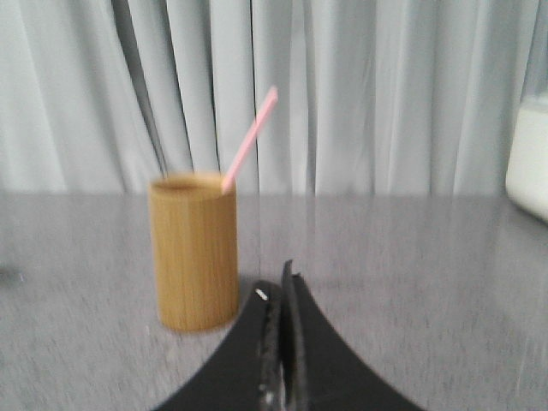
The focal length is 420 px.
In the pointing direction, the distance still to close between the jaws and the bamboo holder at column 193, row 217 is 0.23 metres.
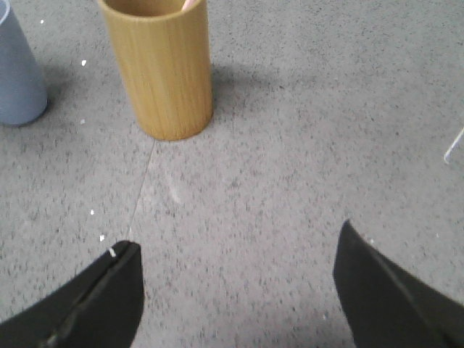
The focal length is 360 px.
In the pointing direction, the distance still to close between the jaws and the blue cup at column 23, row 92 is 0.24 metres.
